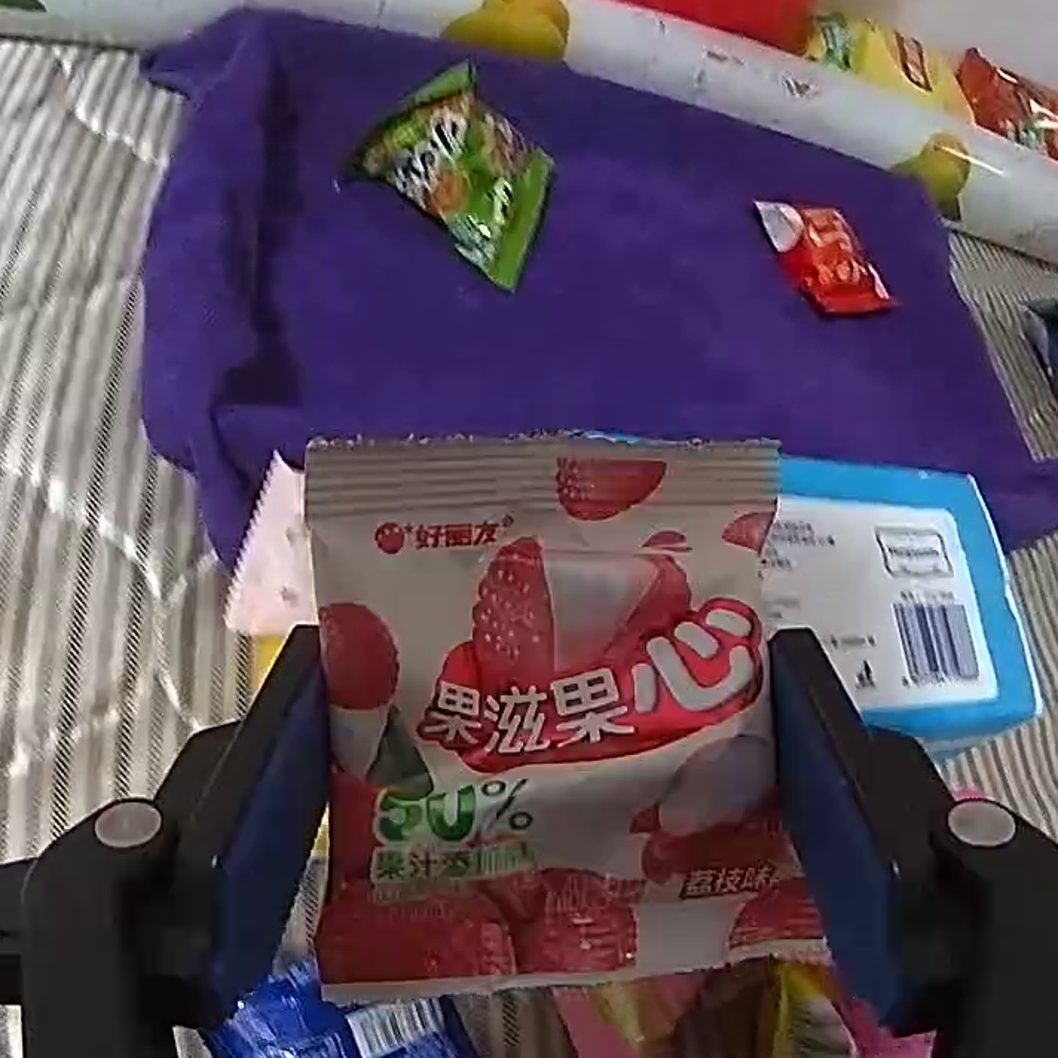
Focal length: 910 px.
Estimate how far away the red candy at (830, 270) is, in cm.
42.6
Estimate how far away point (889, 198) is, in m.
0.441
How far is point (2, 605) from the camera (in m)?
0.211
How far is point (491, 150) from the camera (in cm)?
31.9
